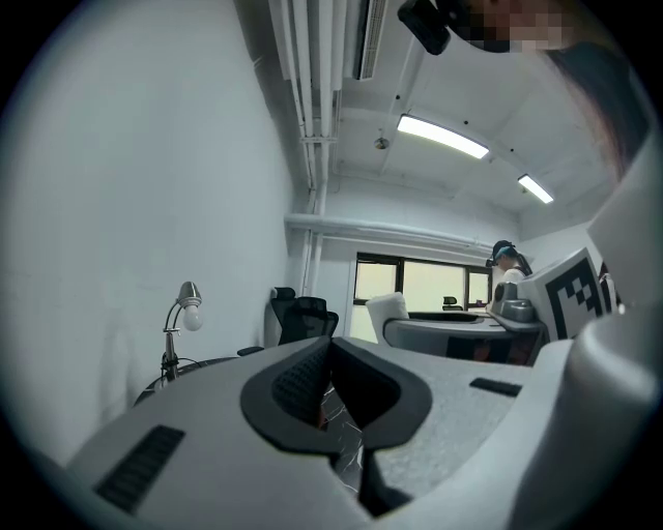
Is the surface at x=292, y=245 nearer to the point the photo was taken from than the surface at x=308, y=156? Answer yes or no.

no

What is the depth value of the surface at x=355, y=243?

8.8 feet

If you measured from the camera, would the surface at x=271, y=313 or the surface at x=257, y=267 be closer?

the surface at x=257, y=267

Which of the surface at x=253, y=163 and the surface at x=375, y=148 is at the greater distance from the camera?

the surface at x=375, y=148

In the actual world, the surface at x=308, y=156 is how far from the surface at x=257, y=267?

5.0 feet

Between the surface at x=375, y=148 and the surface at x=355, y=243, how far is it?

5.5 feet

